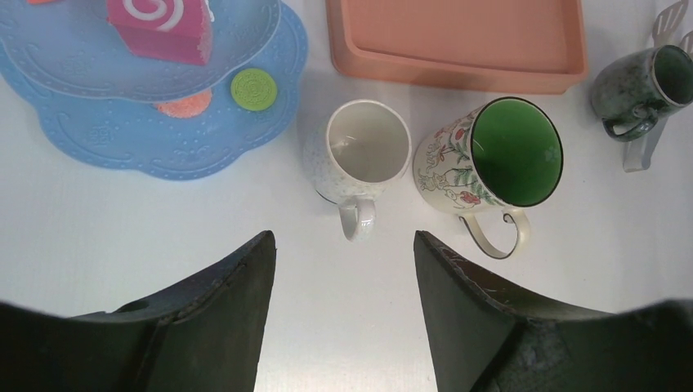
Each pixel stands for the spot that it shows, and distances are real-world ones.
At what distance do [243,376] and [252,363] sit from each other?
10 mm

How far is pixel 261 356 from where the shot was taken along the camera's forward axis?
334 mm

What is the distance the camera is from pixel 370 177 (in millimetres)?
370

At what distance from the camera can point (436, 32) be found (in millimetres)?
424

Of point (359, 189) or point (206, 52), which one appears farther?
point (359, 189)

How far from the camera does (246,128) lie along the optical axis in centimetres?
35.1

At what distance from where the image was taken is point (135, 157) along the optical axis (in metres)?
0.32

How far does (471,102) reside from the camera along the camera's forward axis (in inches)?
17.40

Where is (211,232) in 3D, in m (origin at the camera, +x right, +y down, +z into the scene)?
(-0.132, 0.034, 0.337)

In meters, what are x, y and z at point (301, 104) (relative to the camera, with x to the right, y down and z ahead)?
(-0.051, -0.100, 0.379)

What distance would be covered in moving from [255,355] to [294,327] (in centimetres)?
24.3

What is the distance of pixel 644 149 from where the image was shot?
0.49 metres

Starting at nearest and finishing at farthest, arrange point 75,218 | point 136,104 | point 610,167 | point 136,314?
point 136,314, point 75,218, point 136,104, point 610,167

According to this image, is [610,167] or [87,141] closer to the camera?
[87,141]

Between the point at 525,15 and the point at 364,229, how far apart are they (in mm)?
389

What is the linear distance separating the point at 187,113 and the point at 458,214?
0.980ft

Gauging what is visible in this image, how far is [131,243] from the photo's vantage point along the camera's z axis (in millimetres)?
316
